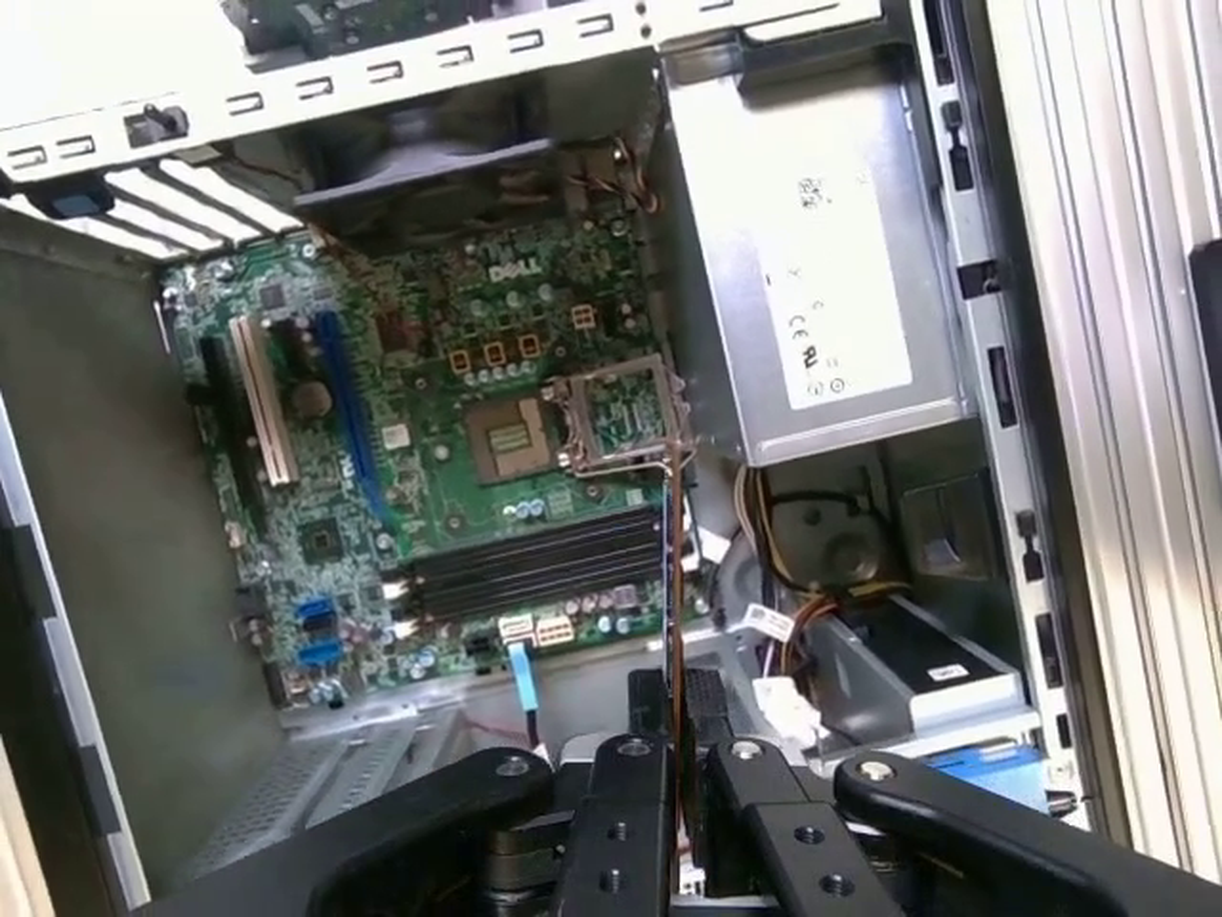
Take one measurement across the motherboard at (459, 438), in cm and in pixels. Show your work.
True span ≈ 24.6 cm
Edges: (218, 491), (677, 392)
Span in pixels = √((677 - 218)² + (491 - 392)²) = 470 px
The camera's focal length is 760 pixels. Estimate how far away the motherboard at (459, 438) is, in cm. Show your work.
Distance from the camera = focal length × true span / span in pixels = 760 × 24.6 / 470 = 39.8 cm
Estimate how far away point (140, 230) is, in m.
0.333
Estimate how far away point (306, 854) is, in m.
0.086
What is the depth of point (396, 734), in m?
0.396
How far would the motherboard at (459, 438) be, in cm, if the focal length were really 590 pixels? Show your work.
Distance from the camera = focal length × true span / span in pixels = 590 × 24.6 / 470 = 30.9 cm
